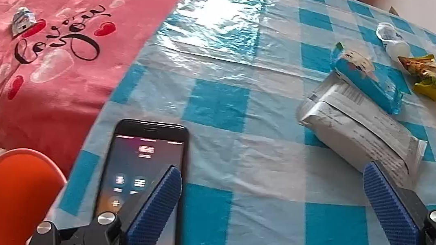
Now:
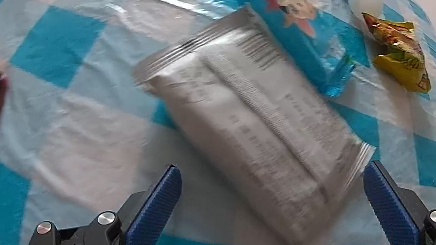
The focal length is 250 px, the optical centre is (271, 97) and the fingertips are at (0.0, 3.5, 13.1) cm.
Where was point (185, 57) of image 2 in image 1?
[317, 104]
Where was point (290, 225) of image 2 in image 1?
[395, 183]
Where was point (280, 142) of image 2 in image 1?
[379, 140]
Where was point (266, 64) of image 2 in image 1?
[359, 102]
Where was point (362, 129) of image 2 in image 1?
[416, 133]
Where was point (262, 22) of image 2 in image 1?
[346, 78]
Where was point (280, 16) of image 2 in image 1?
[357, 73]
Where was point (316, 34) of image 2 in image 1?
[379, 79]
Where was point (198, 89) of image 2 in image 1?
[333, 119]
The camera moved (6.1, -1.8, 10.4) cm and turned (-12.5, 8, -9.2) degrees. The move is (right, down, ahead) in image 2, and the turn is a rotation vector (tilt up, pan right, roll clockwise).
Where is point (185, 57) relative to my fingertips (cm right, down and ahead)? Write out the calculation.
In image 1: (317, 104)
Lens distortion: small
With the camera's turn undone = (317, 104) rotated by (12.5, -8, 9.2) degrees = (285, 54)
Parallax in x = 285 - 185 = 100 px
Pixels from centre = 285 - 271 = 14 px
Depth = (focal length * move right - pixels from centre * move ahead) / parallax = (250 * 6.1 - 14 * 10.4) / 100 = (1525 - 145.6) / 100 = 1379.4 / 100 = 13.8 cm
Right of the camera ~ -5.0 cm
Down from the camera ~ -2.3 cm
From the fingertips = (right, down, depth) - fingertips = (-5.0, -2.3, 13.8) - (0.0, 3.5, 13.1) = (-5.0, -5.8, 0.7) cm
Would closing now pinch that exact spot? no
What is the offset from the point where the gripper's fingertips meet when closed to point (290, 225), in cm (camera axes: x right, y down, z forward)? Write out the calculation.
In image 1: (395, 183)
Lens distortion: too large to triangulate
Estimated depth ~ 11.3 cm
Right of the camera ~ 0.9 cm
Down from the camera ~ 6.3 cm
From the fingertips = (right, down, depth) - fingertips = (0.9, 6.3, 11.3) - (0.0, 3.5, 13.1) = (0.9, 2.8, -1.8) cm
Would closing now pinch that exact spot? no
